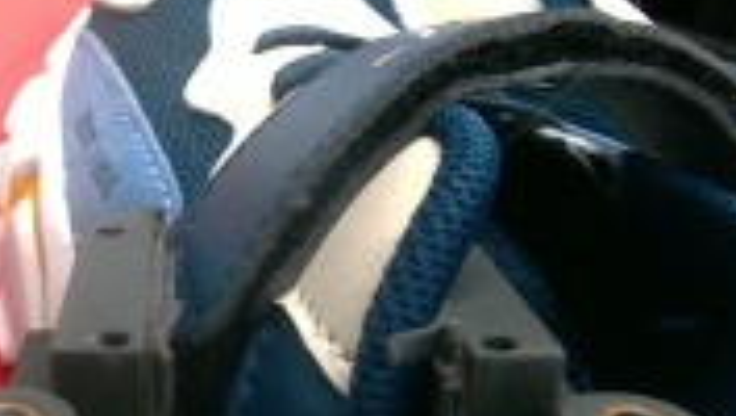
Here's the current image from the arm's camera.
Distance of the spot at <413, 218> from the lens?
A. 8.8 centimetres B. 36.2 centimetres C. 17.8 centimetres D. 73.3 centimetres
A.
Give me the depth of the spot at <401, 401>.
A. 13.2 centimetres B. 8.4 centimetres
B.
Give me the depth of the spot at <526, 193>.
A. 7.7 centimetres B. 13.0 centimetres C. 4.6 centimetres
B.
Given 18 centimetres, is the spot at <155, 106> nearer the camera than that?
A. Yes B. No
A.
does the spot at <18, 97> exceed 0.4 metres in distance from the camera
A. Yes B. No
B.
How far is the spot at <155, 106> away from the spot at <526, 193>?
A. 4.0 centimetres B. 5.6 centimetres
B.
